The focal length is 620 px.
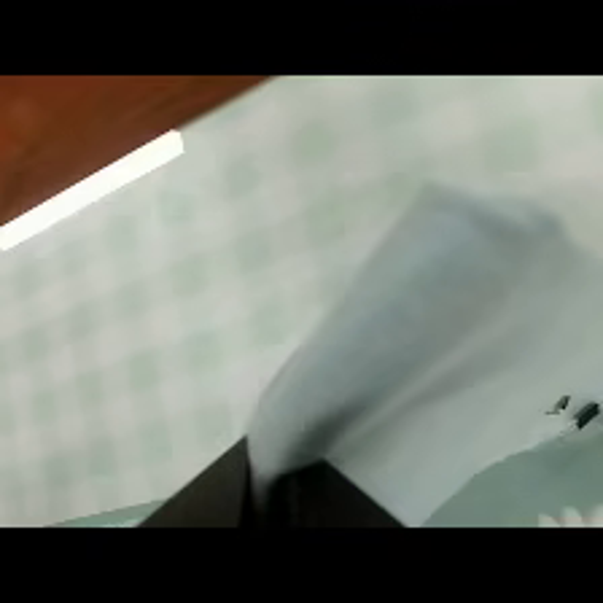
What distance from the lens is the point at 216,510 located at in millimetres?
138

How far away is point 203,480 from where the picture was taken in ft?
0.515

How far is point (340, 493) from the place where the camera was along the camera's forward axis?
0.492 feet

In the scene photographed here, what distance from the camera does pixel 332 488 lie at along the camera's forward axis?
154mm

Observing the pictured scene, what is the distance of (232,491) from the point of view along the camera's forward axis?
0.152 m

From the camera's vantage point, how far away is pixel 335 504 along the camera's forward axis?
5.63 inches

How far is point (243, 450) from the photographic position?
0.188m
